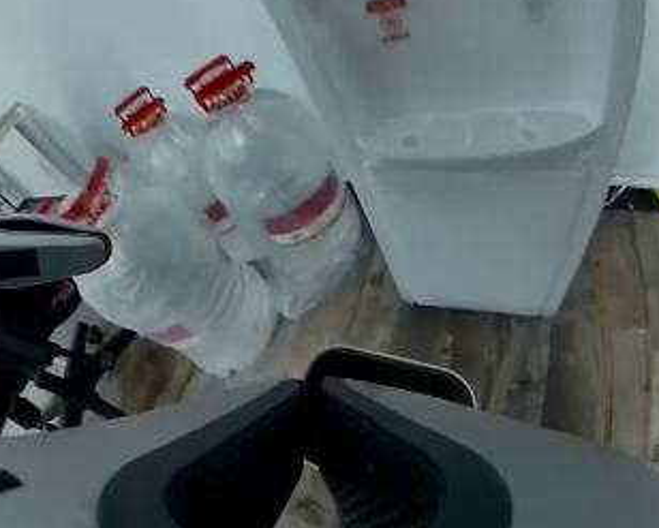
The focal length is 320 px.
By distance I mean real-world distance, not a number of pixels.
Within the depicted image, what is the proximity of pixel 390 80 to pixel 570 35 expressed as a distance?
0.164m

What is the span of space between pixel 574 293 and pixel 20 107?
205.6 centimetres

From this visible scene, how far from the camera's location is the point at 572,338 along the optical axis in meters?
0.528

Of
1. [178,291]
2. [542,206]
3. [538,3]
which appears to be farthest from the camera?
[178,291]

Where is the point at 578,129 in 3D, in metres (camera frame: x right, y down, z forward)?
(0.224, -0.112, 0.233)

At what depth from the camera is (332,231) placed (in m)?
0.714

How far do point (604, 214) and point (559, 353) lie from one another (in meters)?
0.339

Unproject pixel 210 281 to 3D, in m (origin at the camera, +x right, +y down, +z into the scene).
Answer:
(-0.234, 0.037, 0.616)

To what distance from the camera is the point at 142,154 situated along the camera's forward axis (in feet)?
2.097

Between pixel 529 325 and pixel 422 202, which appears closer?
pixel 422 202

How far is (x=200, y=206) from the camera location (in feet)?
2.370

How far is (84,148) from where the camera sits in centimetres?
115.2

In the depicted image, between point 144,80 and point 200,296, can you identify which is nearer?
point 200,296

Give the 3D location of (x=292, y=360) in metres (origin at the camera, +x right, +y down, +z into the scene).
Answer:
(-0.084, 0.222, 0.733)

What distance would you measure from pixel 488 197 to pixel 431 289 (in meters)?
0.270

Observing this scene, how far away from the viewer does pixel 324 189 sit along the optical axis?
0.644 metres

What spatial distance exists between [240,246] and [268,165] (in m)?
0.309

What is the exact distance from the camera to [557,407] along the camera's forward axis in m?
0.485

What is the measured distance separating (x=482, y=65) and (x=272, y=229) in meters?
0.495

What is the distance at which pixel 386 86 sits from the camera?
0.946 ft

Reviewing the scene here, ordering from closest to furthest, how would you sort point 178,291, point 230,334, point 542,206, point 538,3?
point 538,3 → point 542,206 → point 178,291 → point 230,334

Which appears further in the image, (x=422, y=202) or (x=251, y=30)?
(x=251, y=30)

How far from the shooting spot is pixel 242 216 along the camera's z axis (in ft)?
2.091
